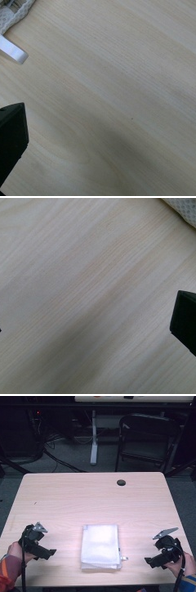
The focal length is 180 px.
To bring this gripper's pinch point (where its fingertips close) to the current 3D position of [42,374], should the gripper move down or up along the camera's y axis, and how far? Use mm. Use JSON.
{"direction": "down", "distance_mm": 57}

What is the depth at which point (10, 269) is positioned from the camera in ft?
0.493

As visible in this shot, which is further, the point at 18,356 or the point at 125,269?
the point at 125,269

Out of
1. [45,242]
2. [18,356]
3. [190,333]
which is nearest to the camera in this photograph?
[190,333]

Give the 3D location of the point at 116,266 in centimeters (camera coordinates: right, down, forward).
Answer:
(1.6, -2.7, 16.7)

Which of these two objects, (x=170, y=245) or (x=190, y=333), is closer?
(x=190, y=333)

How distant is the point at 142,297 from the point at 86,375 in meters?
0.083

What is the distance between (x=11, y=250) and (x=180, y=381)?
0.185m

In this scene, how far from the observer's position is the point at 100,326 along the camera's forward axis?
0.155m

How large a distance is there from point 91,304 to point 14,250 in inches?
3.38

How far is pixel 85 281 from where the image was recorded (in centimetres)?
15.9

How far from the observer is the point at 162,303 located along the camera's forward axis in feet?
0.549

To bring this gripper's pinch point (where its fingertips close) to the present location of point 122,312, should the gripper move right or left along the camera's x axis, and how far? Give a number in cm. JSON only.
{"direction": "right", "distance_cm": 2.8}

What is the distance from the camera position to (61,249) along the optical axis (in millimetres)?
161

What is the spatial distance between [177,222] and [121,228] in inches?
2.21

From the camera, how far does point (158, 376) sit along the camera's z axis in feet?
0.510

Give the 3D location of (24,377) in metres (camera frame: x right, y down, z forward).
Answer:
(-0.060, 0.067, 0.137)

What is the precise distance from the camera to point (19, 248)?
0.155 meters

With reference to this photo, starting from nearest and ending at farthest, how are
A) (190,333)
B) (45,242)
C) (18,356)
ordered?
(190,333) → (18,356) → (45,242)

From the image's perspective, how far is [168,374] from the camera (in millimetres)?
157

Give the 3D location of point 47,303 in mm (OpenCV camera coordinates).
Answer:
(-44, 7, 150)

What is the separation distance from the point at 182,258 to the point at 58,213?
0.125 metres

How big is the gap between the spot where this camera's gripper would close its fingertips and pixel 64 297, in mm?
46

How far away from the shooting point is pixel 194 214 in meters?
0.174

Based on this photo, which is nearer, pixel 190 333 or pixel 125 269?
pixel 190 333

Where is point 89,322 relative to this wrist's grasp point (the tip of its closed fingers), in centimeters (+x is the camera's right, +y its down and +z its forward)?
(0.0, 1.5, 4.0)

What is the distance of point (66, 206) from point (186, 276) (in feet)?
0.427
